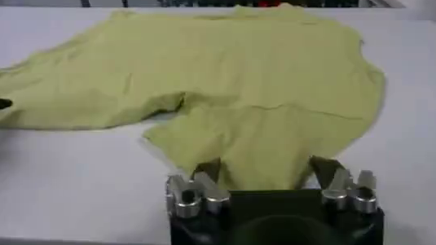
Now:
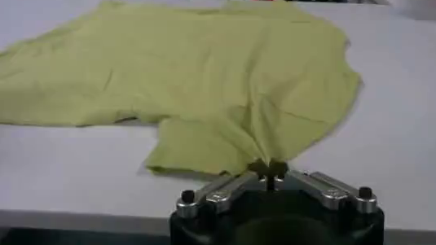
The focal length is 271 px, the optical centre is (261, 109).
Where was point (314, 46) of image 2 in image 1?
[332, 48]
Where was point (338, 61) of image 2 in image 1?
[358, 61]
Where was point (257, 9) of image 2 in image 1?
[271, 14]
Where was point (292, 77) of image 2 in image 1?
[313, 78]
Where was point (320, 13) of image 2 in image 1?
[334, 16]
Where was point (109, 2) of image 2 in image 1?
[121, 13]
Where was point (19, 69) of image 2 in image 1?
[40, 76]
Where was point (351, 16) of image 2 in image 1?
[366, 18]
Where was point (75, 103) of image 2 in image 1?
[95, 108]
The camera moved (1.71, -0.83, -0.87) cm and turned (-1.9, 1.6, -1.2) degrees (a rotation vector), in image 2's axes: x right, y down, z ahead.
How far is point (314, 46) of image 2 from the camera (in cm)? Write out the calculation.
In image 1: (332, 48)
Lens distortion: small
With the camera's turn undone = (332, 48) rotated by (1.9, -1.6, 1.2) degrees = (326, 40)
Shift in x = 326 - 314 = 12 px
Pixels from centre = 326 - 261 = 65 px
Depth = (focal length * move right - pixels from centre * move ahead) / shift = (271 * 1.71 - 65 * (-0.87)) / 12 = (463.41 - (-56.55)) / 12 = 519.96 / 12 = 43.3 cm
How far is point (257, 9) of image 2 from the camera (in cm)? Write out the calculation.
In image 1: (271, 14)
Lens distortion: small
With the camera's turn undone = (271, 14) rotated by (1.9, -1.6, 1.2) degrees = (266, 4)
Shift in x = 266 - 257 = 9 px, too small to triangulate
Depth ~ 59.9 cm
